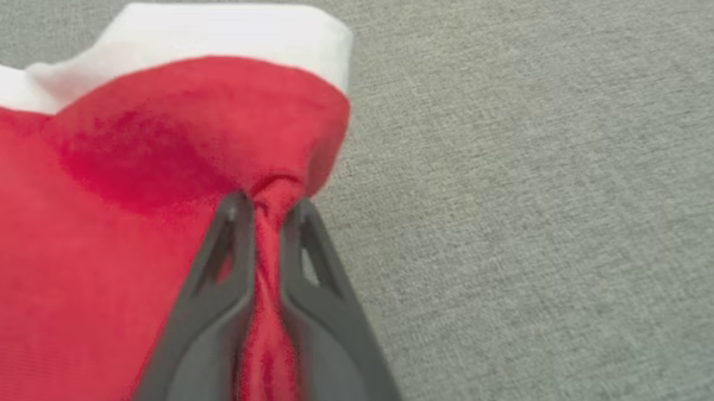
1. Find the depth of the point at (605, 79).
Around 0.212 m.
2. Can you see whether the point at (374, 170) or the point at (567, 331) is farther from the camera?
The point at (374, 170).
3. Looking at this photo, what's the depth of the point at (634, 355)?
Around 0.153 m.
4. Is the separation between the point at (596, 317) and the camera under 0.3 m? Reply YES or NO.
YES.
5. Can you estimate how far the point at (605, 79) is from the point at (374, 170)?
Around 0.087 m.
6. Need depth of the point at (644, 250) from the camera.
Around 0.170 m.
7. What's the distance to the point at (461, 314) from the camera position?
Around 0.157 m.
